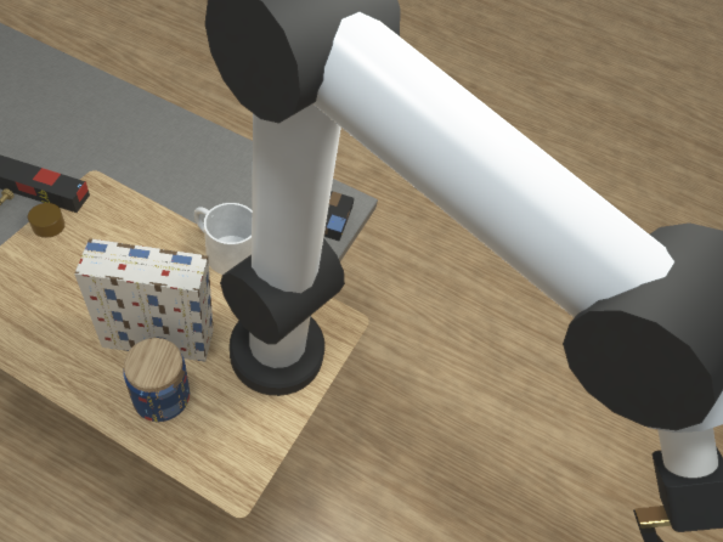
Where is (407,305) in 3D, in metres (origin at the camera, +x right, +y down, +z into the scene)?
(0.132, 0.099, 1.825)

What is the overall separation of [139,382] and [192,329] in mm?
107

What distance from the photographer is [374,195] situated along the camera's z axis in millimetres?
2056

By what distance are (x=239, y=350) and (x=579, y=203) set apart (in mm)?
597

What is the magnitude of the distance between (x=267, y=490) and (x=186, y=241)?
0.690 m

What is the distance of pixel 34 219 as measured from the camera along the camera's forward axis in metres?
1.012

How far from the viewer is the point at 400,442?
1.583 m

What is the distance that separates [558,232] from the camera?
461mm

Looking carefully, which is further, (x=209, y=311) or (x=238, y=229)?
(x=238, y=229)

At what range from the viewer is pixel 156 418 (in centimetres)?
86.8

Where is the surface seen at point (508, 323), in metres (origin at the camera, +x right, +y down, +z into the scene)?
(0.424, 0.153, 1.842)

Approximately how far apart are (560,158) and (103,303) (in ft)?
6.097

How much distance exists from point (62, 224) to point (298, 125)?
0.656m

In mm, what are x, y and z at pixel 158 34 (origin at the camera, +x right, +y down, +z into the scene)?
(-760, -885, 2363)

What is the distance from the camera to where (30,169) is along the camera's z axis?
106.3 cm

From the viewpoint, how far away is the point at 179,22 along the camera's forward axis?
2.424 metres

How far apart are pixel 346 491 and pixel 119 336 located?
79.2cm

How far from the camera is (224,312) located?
1.001 m

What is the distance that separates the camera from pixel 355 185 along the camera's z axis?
2068 mm
